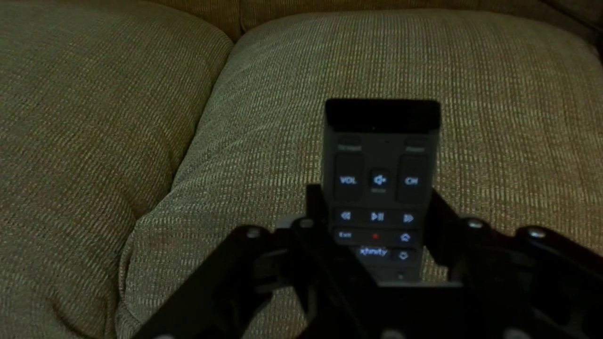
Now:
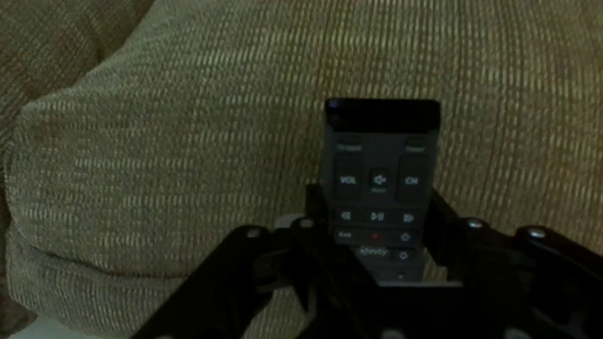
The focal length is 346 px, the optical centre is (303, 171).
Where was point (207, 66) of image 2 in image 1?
[278, 187]
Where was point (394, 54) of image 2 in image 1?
hidden
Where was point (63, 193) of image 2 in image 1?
[171, 285]
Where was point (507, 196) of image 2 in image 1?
hidden
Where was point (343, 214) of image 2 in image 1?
moved
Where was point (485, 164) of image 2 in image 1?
hidden
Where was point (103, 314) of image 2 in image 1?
out of view
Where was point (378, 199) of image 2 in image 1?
moved
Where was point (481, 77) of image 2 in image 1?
[477, 194]
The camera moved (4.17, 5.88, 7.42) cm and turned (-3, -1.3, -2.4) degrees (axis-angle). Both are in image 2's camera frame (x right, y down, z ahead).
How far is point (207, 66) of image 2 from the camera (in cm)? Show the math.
In image 1: (278, 187)
Lens distortion: small
With the camera's turn undone = (278, 187) rotated by (3, 1.3, 2.4) degrees = (286, 168)
Shift in y = 168 − 66 = 102 px
Pixels from centre = 168 − 171 = -3 px
Depth = (focal length × move down − pixels from centre × move ahead) ÷ shift = (346 × 5.88 − (-3) × 7.42) ÷ 102 = (2034.48 − (-22.26)) ÷ 102 = 2056.74 ÷ 102 = 20.2 cm
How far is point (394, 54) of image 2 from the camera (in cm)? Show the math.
In image 1: hidden, so can't triangulate
Depth by eye ≈ 19.1 cm
